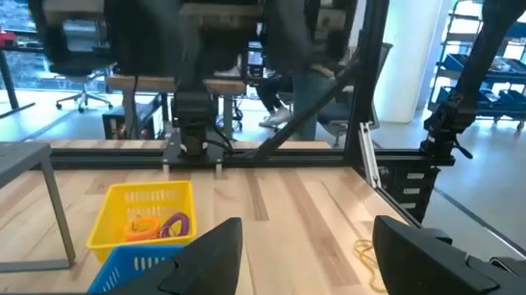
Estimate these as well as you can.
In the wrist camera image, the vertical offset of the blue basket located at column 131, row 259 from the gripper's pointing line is 14 centimeters down.
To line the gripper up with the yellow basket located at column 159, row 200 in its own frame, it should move 20 centimeters to the left and 14 centimeters down.
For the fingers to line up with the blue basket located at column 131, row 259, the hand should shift 17 centimeters to the left.
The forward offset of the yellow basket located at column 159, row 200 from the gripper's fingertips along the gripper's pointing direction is 33 centimeters.
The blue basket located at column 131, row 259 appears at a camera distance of 33 centimeters.
